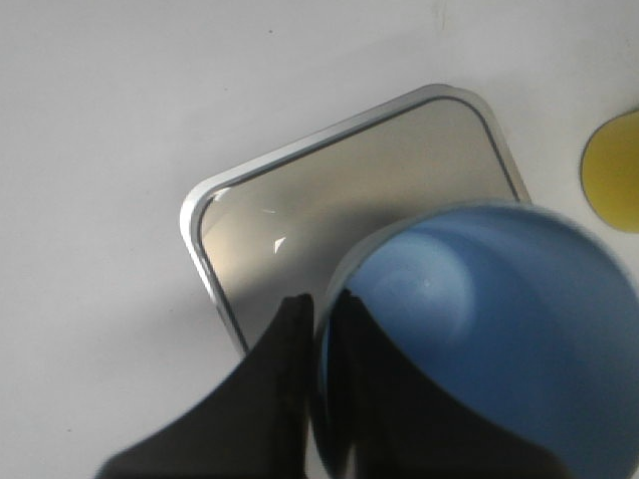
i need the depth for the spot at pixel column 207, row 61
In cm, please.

23.0 centimetres

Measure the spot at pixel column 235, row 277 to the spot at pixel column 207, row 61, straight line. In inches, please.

4.2 inches

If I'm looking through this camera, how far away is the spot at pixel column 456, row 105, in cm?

20.9 centimetres

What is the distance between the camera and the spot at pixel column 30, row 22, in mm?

220 millimetres

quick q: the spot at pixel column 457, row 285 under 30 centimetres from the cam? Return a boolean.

true

